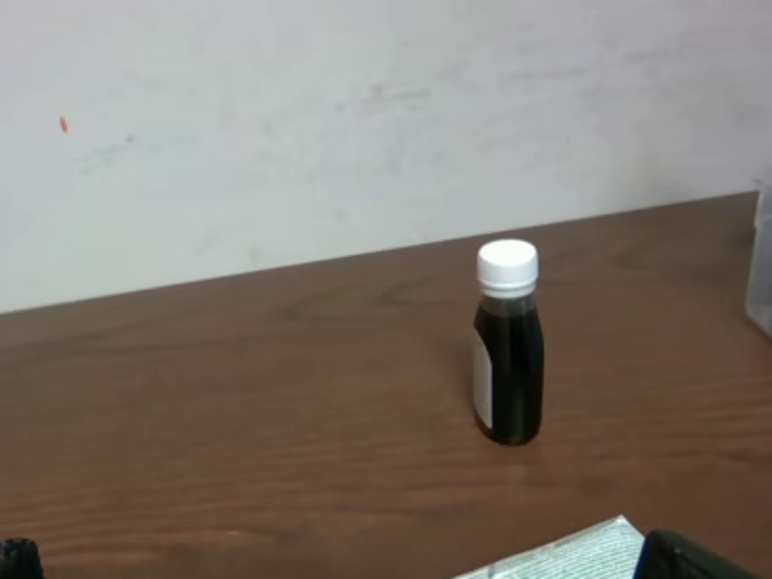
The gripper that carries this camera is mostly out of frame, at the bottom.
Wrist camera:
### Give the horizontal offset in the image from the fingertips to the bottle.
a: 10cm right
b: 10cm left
a

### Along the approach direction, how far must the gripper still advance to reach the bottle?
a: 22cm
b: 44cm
a

